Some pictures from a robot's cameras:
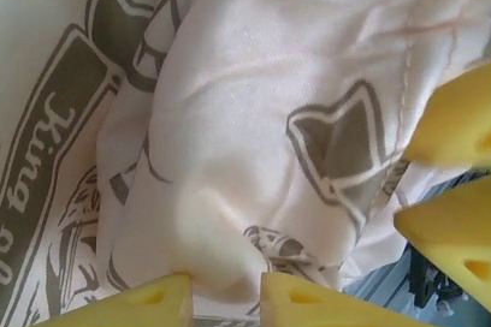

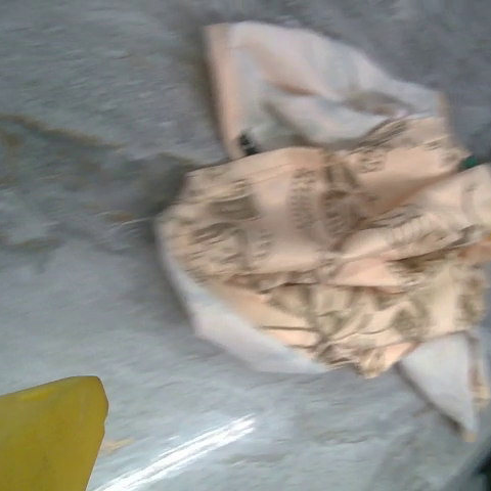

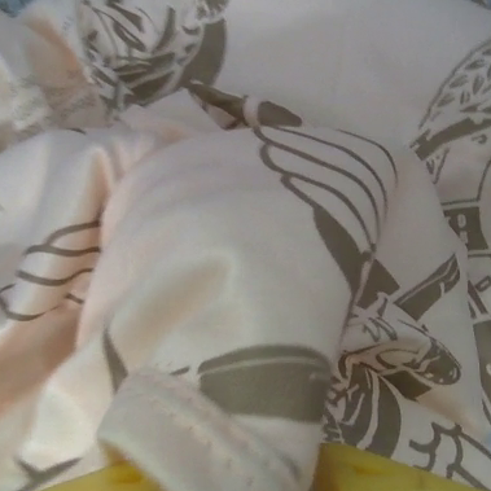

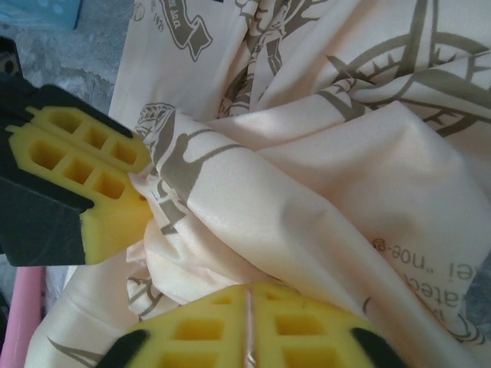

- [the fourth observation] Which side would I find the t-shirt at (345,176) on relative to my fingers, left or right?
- The answer is right.
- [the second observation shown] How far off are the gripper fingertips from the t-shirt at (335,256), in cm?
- Close to 15.1 centimeters.
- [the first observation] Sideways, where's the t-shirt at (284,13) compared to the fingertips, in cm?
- It comes to 0.9 centimeters to the right.
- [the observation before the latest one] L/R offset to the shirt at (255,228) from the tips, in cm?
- Should be 0.1 centimeters to the right.
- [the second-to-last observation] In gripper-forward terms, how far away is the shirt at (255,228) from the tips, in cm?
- Approx. 1.3 centimeters.
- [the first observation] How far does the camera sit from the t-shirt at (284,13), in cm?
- Depth: 7.6 centimeters.
